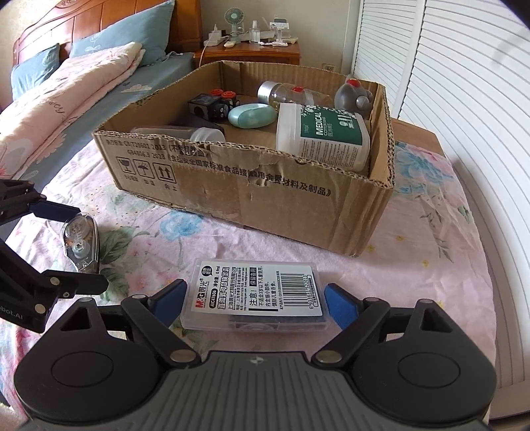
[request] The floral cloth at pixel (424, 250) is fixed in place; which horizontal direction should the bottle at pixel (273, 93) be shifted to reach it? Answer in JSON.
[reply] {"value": "right"}
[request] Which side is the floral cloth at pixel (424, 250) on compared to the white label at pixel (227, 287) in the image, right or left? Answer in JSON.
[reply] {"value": "right"}
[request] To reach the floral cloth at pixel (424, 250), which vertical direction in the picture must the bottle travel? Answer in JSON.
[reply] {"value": "down"}
